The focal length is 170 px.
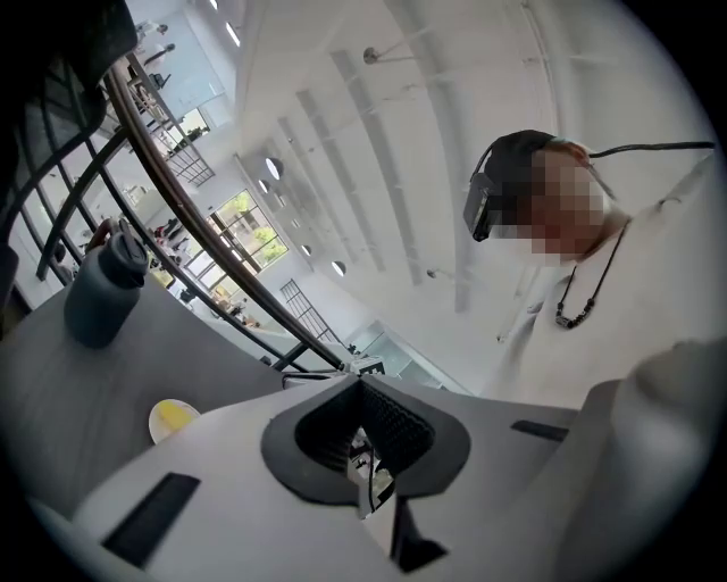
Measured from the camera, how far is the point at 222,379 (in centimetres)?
42.7

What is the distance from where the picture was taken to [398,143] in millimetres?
2143

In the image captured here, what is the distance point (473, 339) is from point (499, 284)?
1.361m

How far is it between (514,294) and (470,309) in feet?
4.250

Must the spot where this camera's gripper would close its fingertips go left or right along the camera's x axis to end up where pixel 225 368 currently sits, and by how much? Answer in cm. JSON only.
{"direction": "left", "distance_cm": 47.5}

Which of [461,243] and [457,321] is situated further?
[457,321]

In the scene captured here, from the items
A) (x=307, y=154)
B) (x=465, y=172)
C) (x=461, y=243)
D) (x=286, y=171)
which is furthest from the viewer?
(x=286, y=171)

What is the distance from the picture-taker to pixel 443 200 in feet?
7.353

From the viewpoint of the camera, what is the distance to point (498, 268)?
211.9 centimetres

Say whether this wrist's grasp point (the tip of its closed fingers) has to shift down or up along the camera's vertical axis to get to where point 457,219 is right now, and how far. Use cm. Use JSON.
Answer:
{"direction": "up", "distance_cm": 102.0}

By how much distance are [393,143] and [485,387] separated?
439.3 cm

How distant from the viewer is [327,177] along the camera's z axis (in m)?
3.577

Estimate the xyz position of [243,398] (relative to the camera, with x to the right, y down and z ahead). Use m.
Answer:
(-0.386, 0.364, 0.450)

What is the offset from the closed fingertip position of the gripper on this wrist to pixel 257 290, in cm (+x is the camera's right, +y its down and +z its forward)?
(-46.4, -4.8, 58.9)

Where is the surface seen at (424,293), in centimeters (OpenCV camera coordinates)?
(163.8, 12.0, 421.3)

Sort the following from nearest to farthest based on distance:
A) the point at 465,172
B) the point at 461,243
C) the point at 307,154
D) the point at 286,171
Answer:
1. the point at 465,172
2. the point at 461,243
3. the point at 307,154
4. the point at 286,171

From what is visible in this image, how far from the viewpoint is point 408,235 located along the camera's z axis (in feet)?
11.099

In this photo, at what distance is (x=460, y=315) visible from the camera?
347.5cm

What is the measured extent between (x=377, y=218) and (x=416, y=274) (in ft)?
5.247

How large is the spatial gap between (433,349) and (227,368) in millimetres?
3605

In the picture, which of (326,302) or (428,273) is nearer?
(428,273)

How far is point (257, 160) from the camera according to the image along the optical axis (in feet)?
13.106

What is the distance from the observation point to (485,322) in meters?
2.939

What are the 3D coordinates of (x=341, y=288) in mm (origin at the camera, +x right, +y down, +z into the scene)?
(-618, -32, 5673)

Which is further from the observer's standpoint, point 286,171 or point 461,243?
point 286,171

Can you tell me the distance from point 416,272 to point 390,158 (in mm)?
2503

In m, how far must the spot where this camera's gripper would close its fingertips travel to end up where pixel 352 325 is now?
4.735
